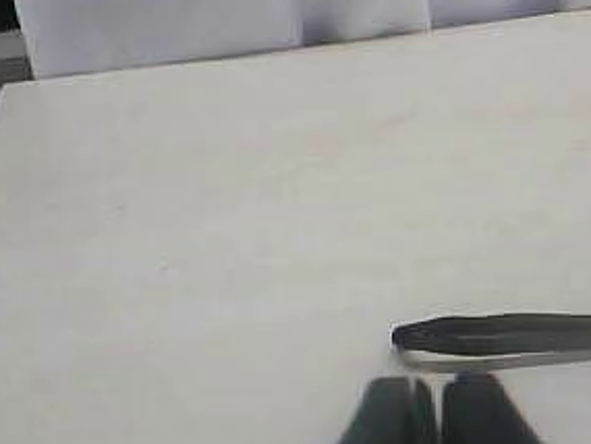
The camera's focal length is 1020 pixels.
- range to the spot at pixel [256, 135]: 58.7 centimetres
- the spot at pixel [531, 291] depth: 42.5 centimetres
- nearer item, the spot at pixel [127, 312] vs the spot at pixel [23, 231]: the spot at pixel [127, 312]
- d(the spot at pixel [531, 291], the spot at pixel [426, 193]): 9.7 centimetres
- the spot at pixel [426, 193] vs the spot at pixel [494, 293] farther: the spot at pixel [426, 193]
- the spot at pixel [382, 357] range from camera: 40.7 centimetres
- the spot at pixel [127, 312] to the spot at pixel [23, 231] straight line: 10.2 centimetres
